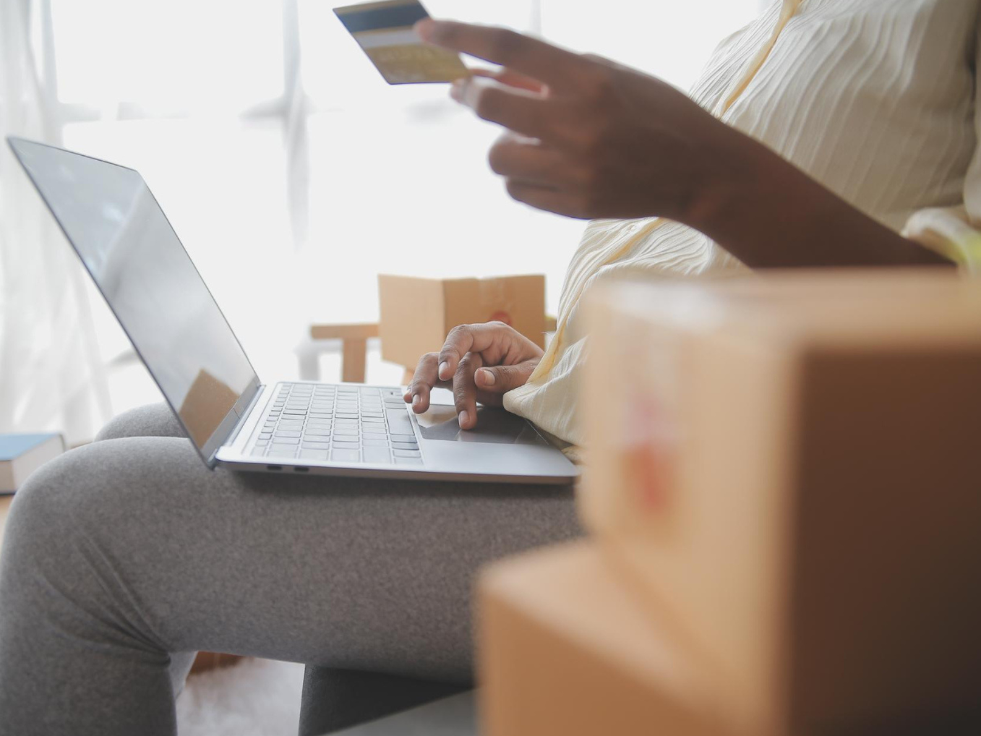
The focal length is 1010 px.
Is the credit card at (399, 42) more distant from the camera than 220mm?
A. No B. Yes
B
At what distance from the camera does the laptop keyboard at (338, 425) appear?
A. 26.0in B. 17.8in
A
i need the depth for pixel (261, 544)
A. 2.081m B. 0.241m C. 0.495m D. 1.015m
C
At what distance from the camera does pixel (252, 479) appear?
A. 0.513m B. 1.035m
A
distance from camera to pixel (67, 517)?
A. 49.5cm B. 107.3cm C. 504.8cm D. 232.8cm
A
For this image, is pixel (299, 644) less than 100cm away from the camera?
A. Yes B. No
A
